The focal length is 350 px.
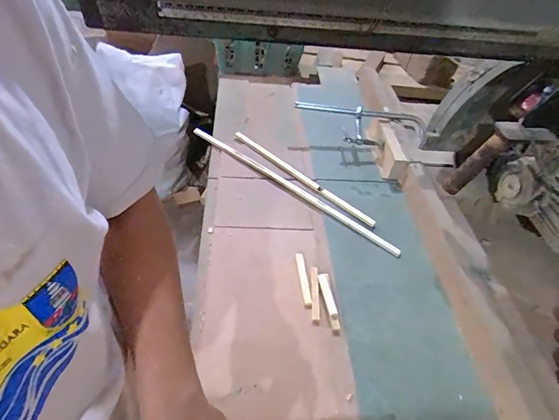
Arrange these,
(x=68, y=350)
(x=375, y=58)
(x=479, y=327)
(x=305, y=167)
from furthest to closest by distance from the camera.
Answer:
(x=375, y=58) → (x=305, y=167) → (x=479, y=327) → (x=68, y=350)

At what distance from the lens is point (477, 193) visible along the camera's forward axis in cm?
72.6

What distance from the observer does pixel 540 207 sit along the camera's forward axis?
62.9cm

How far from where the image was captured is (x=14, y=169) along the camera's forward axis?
7.49 inches

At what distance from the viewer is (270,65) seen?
1512 millimetres

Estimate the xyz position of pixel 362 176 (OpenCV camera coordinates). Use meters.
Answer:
(0.203, -0.083, 0.853)

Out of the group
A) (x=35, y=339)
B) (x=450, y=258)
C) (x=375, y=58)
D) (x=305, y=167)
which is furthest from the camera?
(x=375, y=58)

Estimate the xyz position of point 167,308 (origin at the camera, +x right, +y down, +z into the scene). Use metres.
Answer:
(-0.126, 0.111, 0.391)

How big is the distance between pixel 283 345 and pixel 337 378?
0.317ft

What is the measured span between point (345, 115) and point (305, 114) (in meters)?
0.122

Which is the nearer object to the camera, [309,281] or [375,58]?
[309,281]

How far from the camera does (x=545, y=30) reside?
0.348 meters

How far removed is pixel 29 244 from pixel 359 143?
794 millimetres

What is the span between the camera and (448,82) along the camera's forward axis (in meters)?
1.392

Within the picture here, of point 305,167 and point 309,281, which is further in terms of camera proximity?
point 305,167

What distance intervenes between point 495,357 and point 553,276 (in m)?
0.255

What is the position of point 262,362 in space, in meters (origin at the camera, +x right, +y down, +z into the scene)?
(-0.026, 0.237, 0.539)

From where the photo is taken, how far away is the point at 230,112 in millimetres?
1069

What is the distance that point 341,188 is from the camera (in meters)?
0.822

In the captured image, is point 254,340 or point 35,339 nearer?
point 35,339

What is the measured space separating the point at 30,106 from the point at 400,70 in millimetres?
1567

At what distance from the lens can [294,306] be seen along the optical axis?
61.6 cm

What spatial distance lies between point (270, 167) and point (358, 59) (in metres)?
0.926
